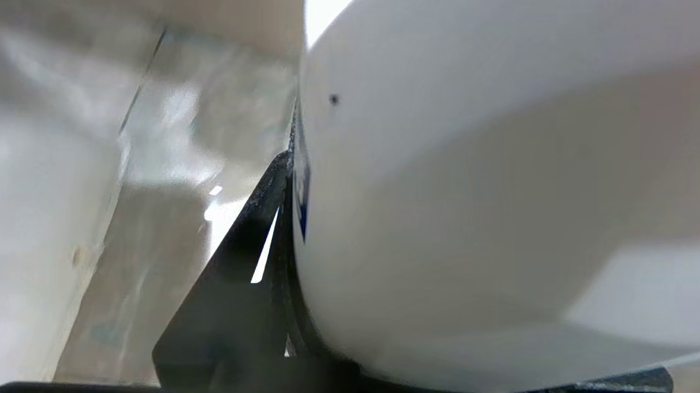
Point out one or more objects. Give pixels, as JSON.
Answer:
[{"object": "cleaner", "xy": [485, 178]}]

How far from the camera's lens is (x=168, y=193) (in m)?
0.393

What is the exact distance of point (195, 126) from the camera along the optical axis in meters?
0.405

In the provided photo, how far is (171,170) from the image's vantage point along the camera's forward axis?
1.297ft

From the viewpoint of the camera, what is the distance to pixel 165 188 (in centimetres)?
39.2

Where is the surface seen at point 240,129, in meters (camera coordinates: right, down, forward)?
(-0.110, -0.067, 0.416)

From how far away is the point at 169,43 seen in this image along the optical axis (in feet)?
1.314

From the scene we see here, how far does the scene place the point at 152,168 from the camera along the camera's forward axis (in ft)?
1.280

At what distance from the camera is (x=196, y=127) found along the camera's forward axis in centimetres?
40.6

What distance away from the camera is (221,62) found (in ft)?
1.352
